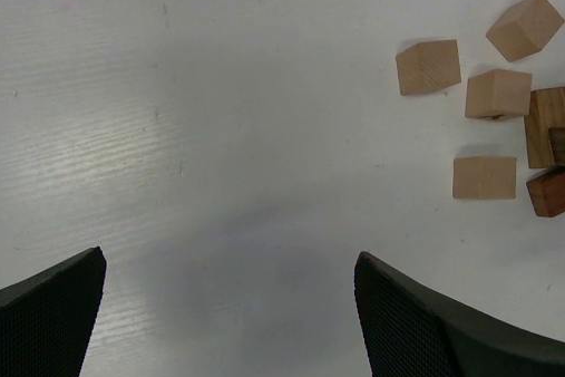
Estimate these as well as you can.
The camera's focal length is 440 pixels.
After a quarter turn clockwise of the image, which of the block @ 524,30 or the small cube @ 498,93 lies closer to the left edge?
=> the small cube
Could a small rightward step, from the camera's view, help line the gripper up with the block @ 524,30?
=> yes
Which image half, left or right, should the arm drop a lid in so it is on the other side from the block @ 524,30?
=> left
